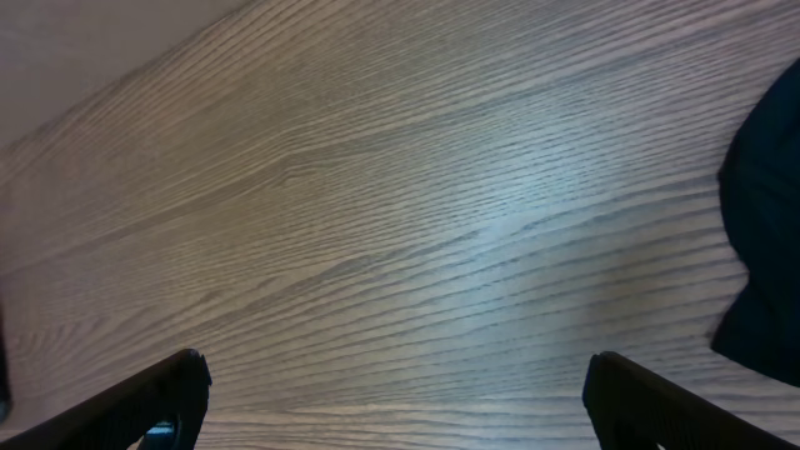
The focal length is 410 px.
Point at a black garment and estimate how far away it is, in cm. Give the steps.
Location: (756, 338)
Opposite edges: (755, 108), (755, 369)
Size in pixels = 369 - 108 = 261 px
Real size ≈ 14.9 cm
Depth = focal length · real size / size in pixels = 410 · 14.9 / 261 = 23.4 cm
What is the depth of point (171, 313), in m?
0.424
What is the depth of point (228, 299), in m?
0.393
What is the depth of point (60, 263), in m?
0.501
